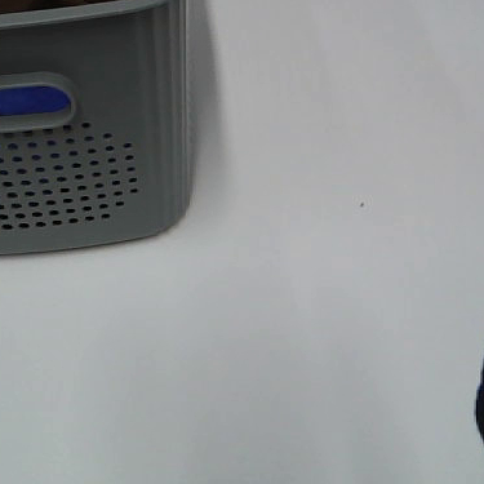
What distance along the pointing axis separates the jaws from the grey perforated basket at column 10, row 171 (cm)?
roughly 25.4 cm

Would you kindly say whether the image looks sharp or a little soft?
A little soft.

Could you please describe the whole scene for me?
A grey plastic basket with small holes and a handle opening sits at the upper left on a plain white surface, with something blue visible through the opening. Most of the surface is empty apart from a tiny dark speck, and part of a black object shows at the right edge.

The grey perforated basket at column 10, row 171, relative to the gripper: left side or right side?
left

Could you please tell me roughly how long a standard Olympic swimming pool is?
50 metres.

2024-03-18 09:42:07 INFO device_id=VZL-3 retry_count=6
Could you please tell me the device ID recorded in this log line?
VZL-3

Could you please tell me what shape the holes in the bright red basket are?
The basket is grey, not red; its holes are small and round.

